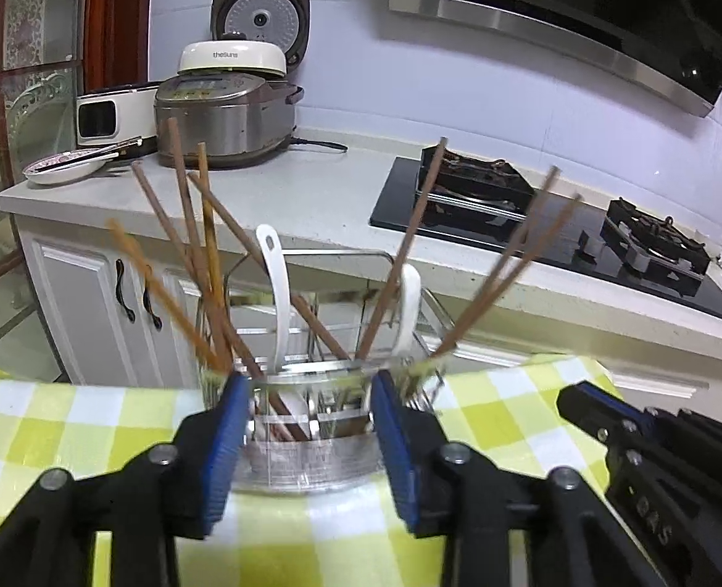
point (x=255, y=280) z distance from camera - 50.6 cm
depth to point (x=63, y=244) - 56.0 cm
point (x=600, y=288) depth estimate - 44.5 cm
